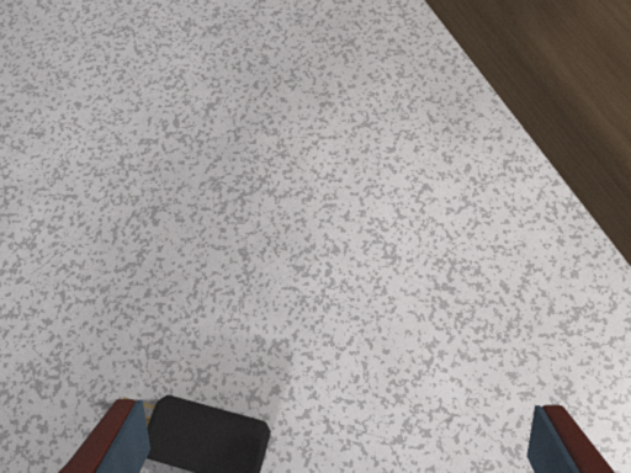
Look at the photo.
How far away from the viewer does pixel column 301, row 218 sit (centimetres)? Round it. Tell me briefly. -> It's roughly 27 centimeters from the lens.
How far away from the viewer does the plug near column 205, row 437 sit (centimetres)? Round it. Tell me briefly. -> 20 centimeters from the camera.
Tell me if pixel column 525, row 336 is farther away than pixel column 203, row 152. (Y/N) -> N
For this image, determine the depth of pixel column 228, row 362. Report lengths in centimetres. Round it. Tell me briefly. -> Close to 24 centimeters.
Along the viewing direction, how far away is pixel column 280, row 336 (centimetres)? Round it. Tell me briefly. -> I'd say 24 centimeters.
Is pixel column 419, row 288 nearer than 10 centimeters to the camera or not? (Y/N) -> N
